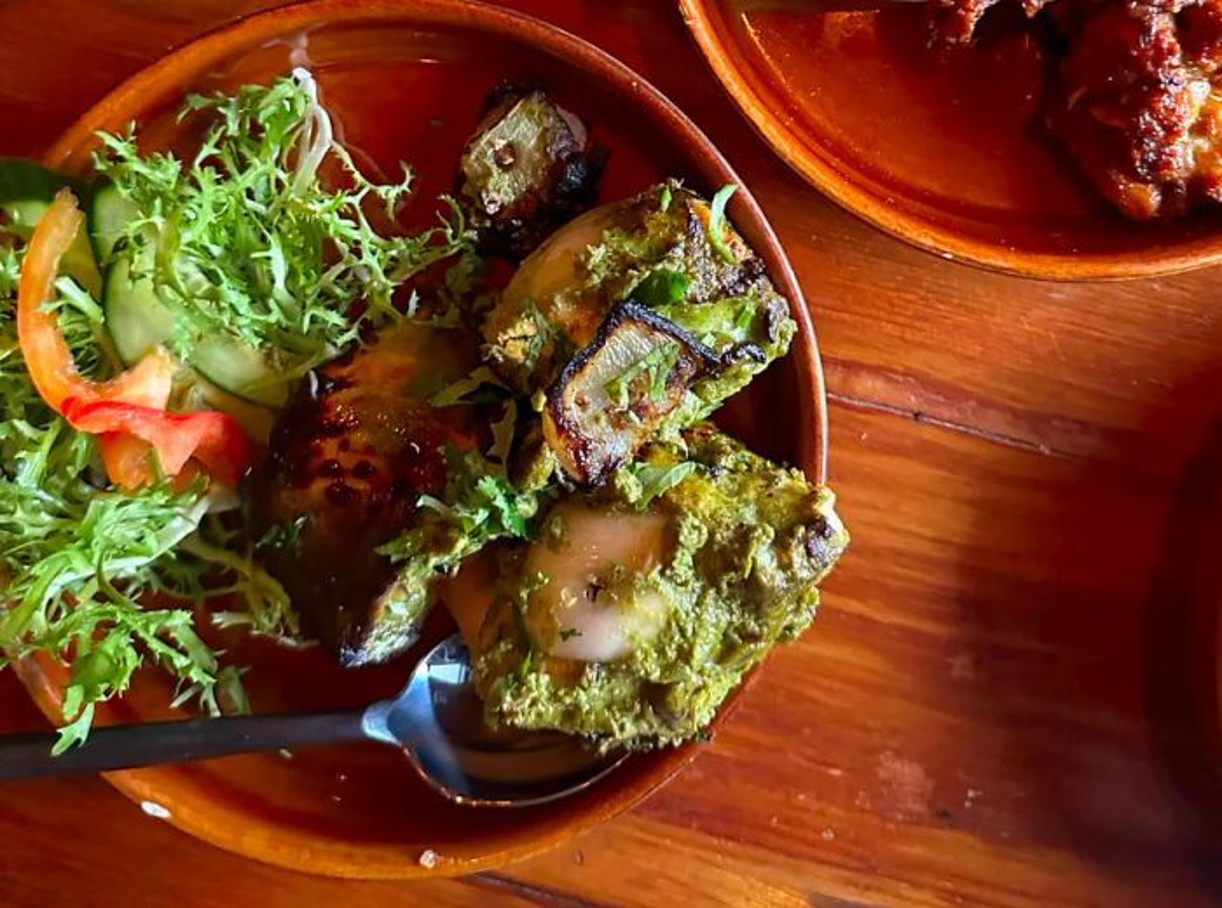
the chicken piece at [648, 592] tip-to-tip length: 0.10 m.
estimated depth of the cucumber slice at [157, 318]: 0.46 m.
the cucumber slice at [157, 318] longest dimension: 0.06 m.
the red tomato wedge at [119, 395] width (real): 0.03 m.
